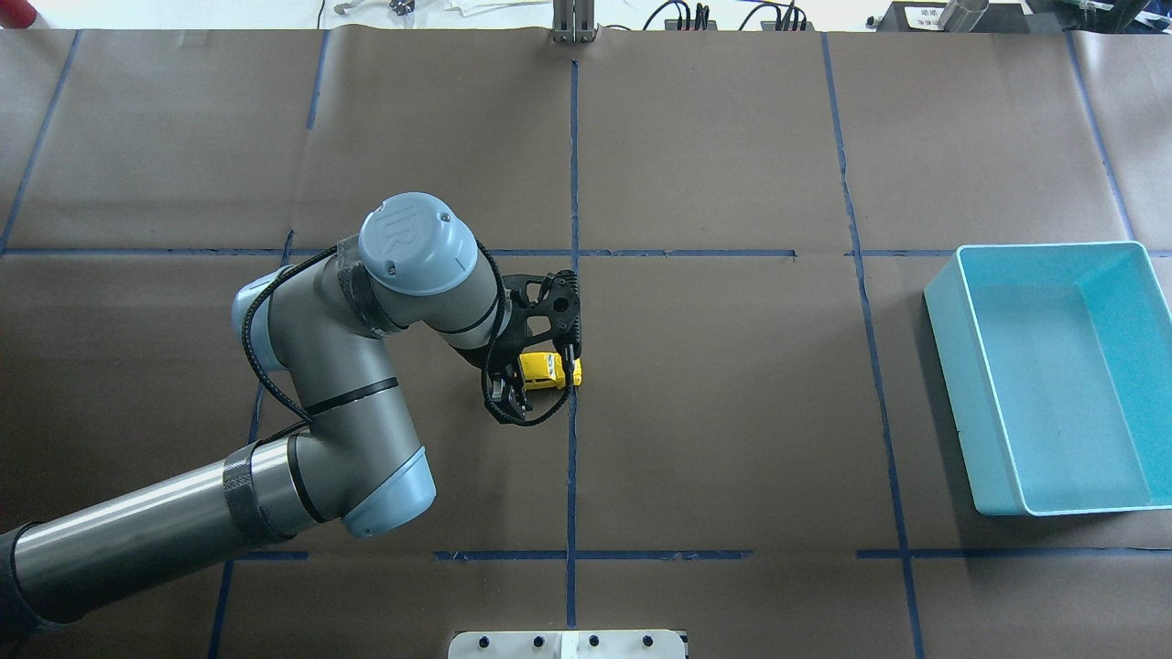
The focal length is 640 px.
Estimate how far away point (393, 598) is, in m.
0.737
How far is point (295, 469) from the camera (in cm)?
48.0
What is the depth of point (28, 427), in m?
0.799
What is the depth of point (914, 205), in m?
0.932
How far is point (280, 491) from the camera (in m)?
0.476
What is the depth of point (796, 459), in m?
0.798
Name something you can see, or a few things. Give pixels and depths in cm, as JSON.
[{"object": "turquoise plastic bin", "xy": [1056, 358], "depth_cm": 83.9}, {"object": "aluminium frame post", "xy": [573, 21], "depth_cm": 99.0}, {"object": "red fire extinguisher", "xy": [14, 14], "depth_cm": 114.0}]
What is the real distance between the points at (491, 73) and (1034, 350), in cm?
87.5
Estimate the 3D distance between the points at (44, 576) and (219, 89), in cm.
79.0
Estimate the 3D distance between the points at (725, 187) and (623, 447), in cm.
41.3
